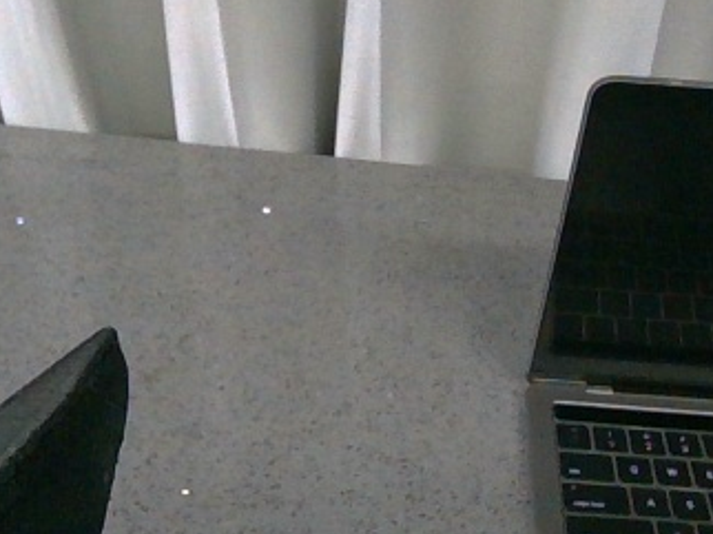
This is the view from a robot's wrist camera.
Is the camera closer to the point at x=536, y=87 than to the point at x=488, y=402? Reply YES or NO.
NO
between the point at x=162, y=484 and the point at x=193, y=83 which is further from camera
the point at x=193, y=83
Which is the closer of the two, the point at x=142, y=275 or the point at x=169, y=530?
the point at x=169, y=530
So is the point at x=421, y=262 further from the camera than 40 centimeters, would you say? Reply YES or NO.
YES
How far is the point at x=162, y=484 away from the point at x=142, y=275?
16.4 centimeters
